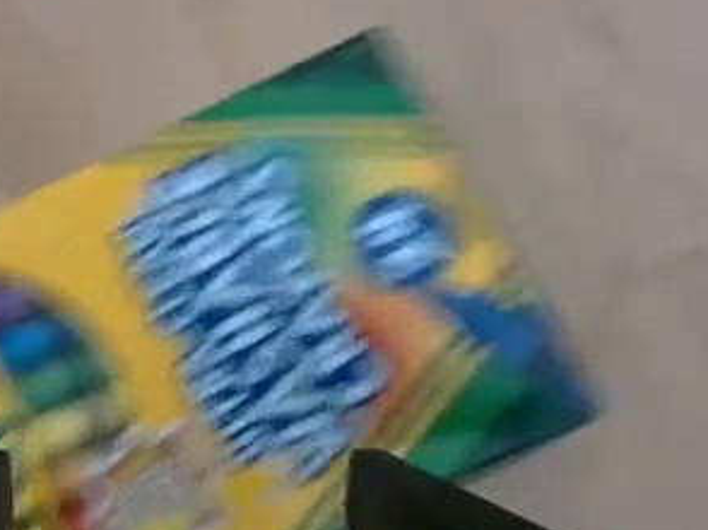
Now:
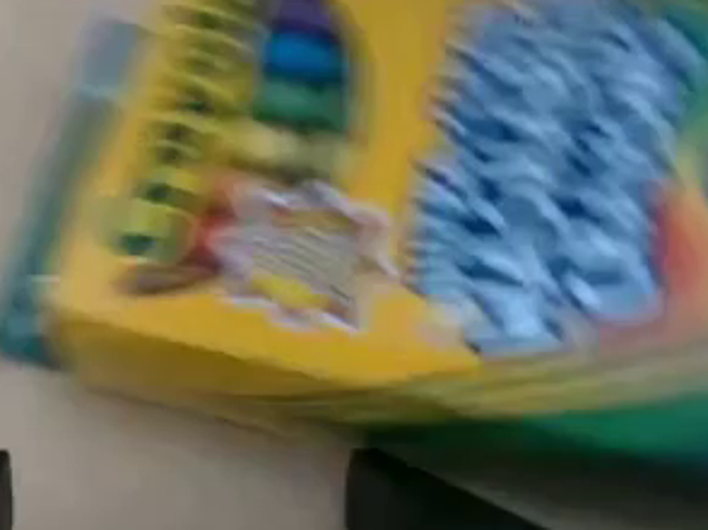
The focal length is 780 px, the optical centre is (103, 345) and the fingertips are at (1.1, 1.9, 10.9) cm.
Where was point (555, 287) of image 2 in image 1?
[334, 399]
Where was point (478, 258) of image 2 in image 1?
[273, 414]
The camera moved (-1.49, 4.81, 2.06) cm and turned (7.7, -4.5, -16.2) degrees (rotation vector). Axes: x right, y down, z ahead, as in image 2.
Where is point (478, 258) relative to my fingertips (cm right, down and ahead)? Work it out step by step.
Same point in image 1: (273, 414)
Lens distortion: small
Corrected for the turn = (273, 414) rotated by (-7.7, 4.5, 16.2) degrees = (300, 579)
Parallax in y = 579 − 258 = 321 px
Pixels from centre = 579 − 345 = 234 px
Depth = (focal length × move down − pixels from centre × move ahead) ÷ parallax = (780 × 4.81 − 234 × 2.06) ÷ 321 = (3751.8 − 482.04) ÷ 321 = 3269.76 ÷ 321 = 10.2 cm
Right of the camera = (x − centre x) × depth ÷ focal length = (478 − 103) × 10.2 ÷ 780 = 4.9 cm
Down from the camera = (y − centre y) × depth ÷ focal length = (258 − 345) × 10.2 ÷ 780 = -1.1 cm
Offset = (right, down, depth) − fingertips = (4.9, -1.1, 10.2) − (1.1, 1.9, 10.9) = (3.8, -3.0, -0.7) cm
Is that point where the fingertips would close? no
